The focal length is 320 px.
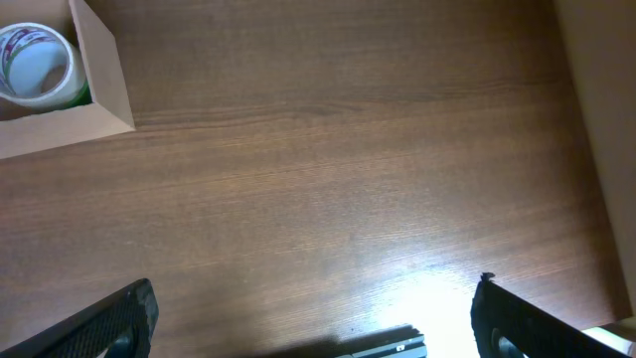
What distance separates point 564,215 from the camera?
0.497 metres

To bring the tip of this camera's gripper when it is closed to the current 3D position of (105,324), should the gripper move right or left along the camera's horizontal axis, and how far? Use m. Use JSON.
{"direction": "left", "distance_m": 0.047}

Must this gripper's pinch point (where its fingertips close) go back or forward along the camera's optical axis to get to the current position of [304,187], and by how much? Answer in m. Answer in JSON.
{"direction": "forward", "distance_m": 0.350}

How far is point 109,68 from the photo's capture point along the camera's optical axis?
1.264 ft

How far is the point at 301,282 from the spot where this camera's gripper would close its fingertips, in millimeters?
349

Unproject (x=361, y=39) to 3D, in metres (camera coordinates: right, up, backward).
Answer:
(0.070, 0.210, -0.487)

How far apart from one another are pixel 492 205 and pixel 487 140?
0.099 metres

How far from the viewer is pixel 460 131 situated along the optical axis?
490 mm

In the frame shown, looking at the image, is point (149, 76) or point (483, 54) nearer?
point (149, 76)

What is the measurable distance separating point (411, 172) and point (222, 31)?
1.115 ft

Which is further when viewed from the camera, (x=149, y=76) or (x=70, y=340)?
(x=149, y=76)

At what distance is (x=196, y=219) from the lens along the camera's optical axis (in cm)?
41.9

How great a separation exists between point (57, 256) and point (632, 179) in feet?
2.606

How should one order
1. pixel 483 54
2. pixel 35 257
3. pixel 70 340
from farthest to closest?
pixel 483 54 → pixel 35 257 → pixel 70 340

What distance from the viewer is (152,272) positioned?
40.3 cm

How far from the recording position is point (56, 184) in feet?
1.316

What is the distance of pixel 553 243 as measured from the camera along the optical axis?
488mm

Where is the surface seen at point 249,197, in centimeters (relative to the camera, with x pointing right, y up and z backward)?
(-8.7, -2.6, -43.3)

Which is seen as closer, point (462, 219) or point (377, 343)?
point (377, 343)

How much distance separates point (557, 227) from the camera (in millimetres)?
493

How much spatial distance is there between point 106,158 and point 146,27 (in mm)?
189

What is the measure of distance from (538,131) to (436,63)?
0.197 metres

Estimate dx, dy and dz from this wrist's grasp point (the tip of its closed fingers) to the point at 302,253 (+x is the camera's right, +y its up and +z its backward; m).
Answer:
(-0.017, -0.066, -0.338)

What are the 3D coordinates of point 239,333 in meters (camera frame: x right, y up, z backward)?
(-0.096, -0.198, -0.408)

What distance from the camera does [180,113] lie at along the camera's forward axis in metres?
0.434

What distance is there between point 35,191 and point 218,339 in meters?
0.293

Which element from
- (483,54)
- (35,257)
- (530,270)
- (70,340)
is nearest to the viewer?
(70,340)
